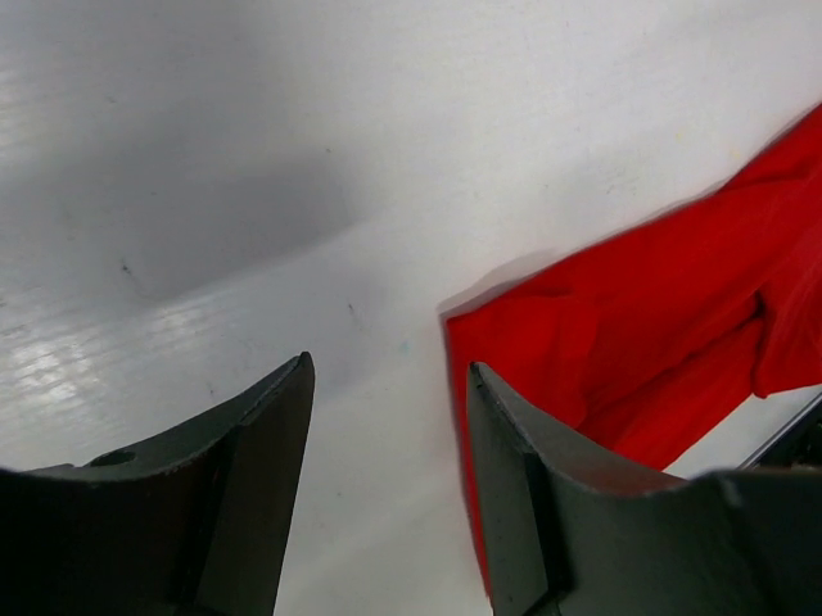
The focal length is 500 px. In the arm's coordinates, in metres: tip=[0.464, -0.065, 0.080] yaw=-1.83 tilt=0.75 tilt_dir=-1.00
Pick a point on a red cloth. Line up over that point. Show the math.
Red cloth: pixel (640, 339)
Spot straight below the gripper: (307, 305)
Error right in the picture ≈ 0.221 m
Error up in the picture ≈ -0.061 m
Picture right, in the arm's axes = (cos(yaw), sin(yaw)) = (cos(-1.83), sin(-1.83)) = (-0.256, -0.967)
Picture up, in the arm's axes = (-sin(yaw), cos(yaw)) = (0.967, -0.256)
Move = error right × picture right + error up × picture up = 0.221 × (-0.256, -0.967) + (-0.061) × (0.967, -0.256) = (-0.116, -0.198) m
New position = tip + move = (0.464, -0.065) + (-0.116, -0.198) = (0.348, -0.263) m
Length of the move = √((-0.116)² + (-0.198)²) = 0.229 m
Lined up before the move (within 0.02 m)? 0.229 ≥ 0.02, so no
